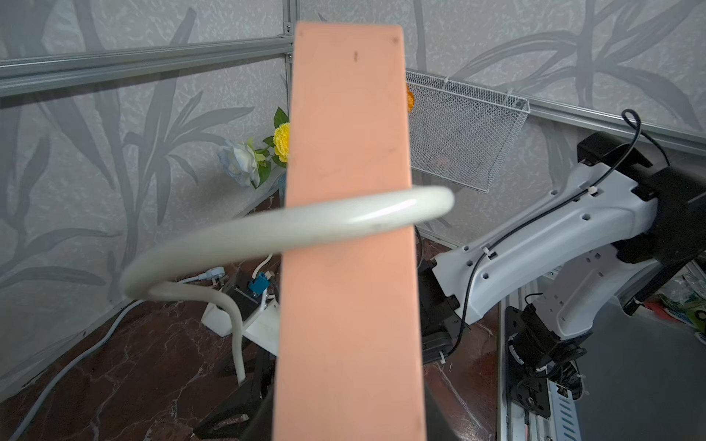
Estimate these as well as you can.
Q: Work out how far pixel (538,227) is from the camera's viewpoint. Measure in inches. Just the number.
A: 9.3
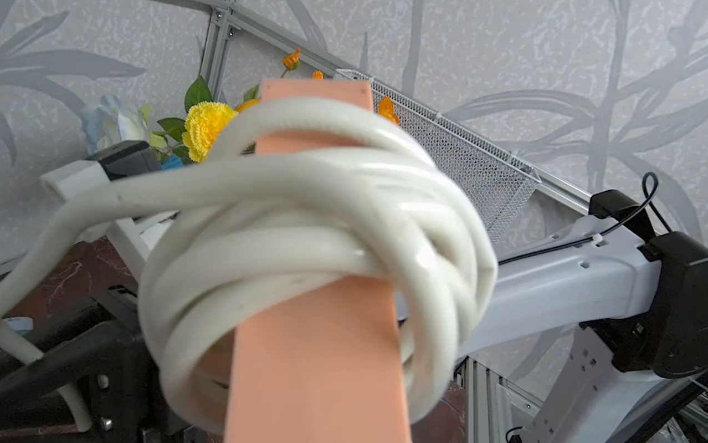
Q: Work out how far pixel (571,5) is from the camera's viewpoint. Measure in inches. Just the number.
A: 23.9
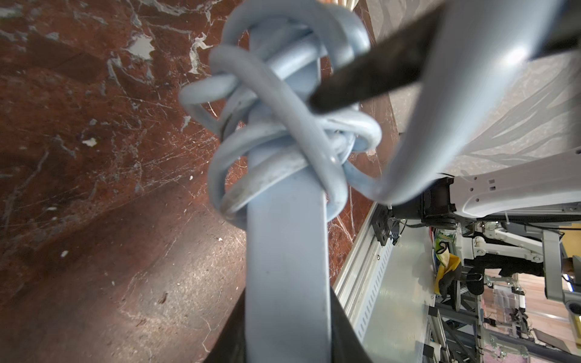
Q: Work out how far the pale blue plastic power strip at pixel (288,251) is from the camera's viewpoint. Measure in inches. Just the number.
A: 2.5
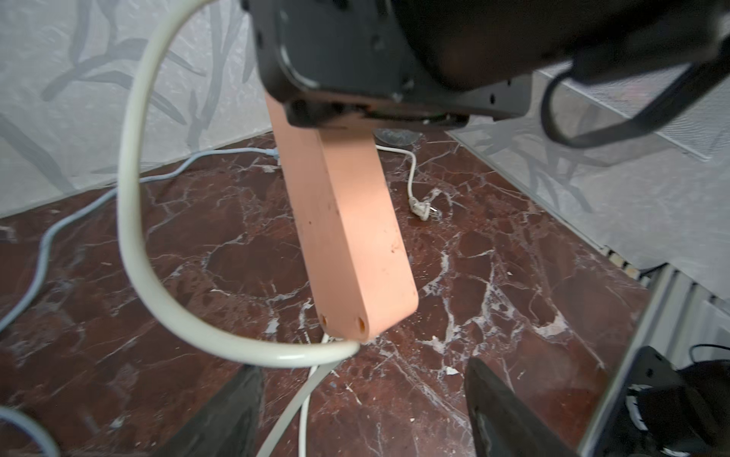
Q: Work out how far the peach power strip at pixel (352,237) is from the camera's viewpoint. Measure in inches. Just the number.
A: 4.3
